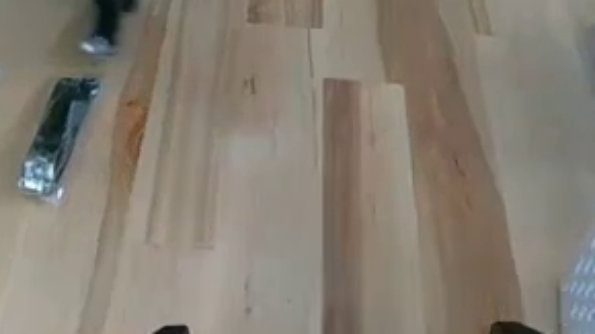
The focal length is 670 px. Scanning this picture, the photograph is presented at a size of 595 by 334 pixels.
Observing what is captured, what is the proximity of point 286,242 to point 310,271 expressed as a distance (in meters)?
0.018

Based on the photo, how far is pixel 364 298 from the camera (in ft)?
0.922

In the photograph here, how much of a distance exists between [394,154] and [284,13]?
11.7cm

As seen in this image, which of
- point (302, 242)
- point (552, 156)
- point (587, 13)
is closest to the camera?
point (302, 242)

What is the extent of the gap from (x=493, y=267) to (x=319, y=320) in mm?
85

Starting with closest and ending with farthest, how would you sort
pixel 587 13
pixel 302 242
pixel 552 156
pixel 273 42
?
pixel 302 242
pixel 552 156
pixel 273 42
pixel 587 13

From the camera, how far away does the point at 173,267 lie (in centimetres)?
28.1

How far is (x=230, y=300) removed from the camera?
0.274m

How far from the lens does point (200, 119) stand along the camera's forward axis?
0.336 m

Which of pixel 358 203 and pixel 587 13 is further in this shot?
pixel 587 13

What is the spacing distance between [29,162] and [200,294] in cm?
9.8

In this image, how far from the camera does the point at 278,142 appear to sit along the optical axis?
332mm

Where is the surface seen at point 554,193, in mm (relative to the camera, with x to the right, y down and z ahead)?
(127, 14, 329)

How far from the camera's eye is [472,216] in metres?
0.315

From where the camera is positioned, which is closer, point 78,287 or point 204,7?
point 78,287

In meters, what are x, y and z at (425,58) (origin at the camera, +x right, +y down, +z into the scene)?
(0.072, -0.060, 0.382)

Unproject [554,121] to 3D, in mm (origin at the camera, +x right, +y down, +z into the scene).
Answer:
(138, -24, 361)

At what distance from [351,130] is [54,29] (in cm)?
17.2

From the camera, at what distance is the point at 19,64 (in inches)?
13.73

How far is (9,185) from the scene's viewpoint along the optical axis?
11.81 inches

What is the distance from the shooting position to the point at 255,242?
293mm

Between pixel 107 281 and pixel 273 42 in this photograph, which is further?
pixel 273 42

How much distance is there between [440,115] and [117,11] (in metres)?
0.182
